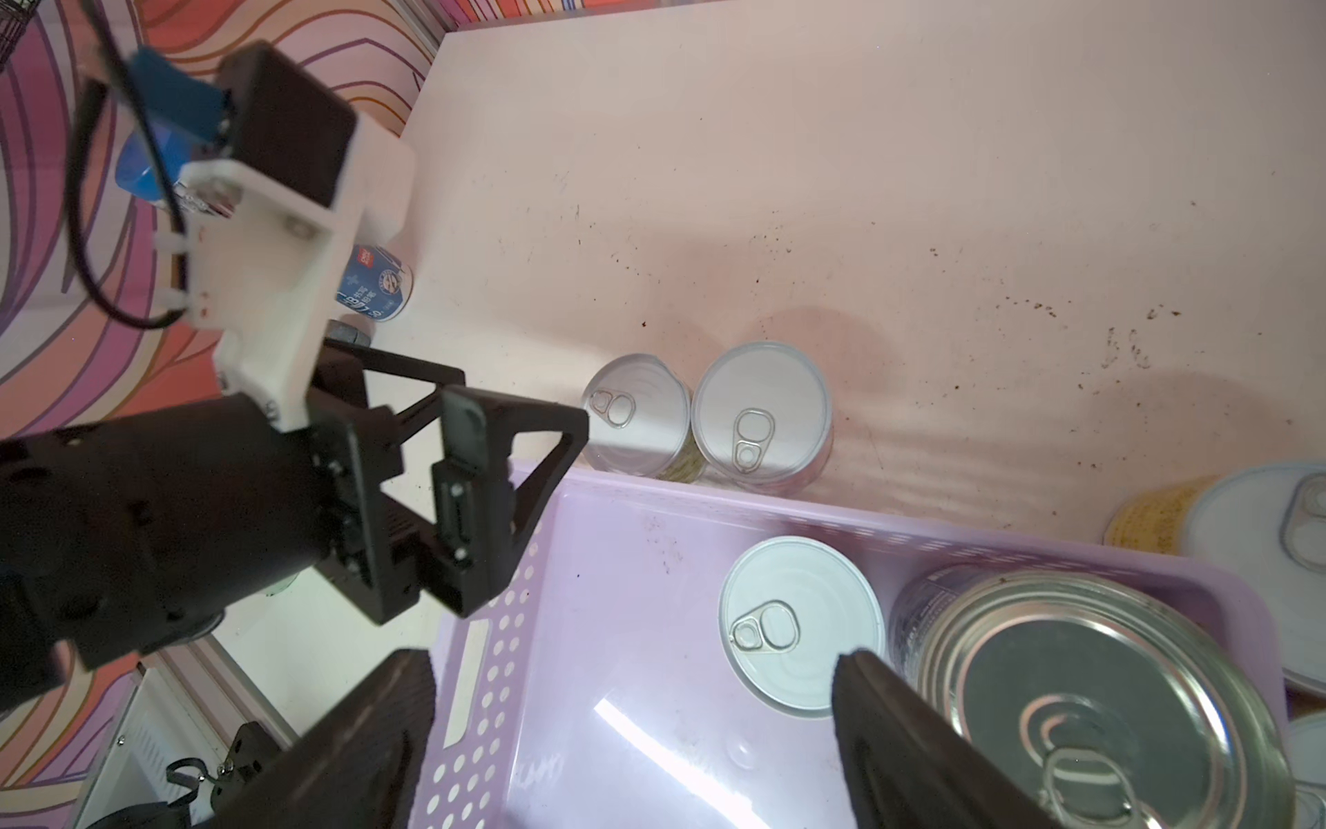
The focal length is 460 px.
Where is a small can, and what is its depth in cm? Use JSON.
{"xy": [762, 410], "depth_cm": 25.7}
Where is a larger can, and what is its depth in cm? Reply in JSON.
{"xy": [1084, 686], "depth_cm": 14.6}
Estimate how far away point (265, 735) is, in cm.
40.9
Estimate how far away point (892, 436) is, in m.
0.282
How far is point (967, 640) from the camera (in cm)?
15.9
